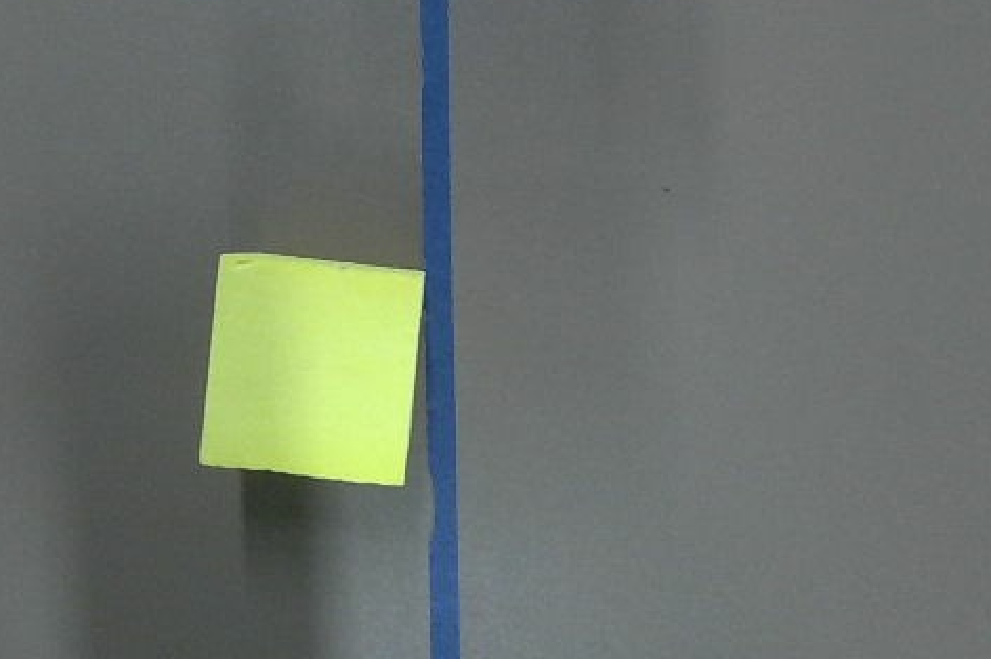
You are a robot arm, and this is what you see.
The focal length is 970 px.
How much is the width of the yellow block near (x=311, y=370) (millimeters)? I'd put it at 60 millimeters.
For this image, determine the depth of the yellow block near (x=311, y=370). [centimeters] It's about 28.3 centimeters away.
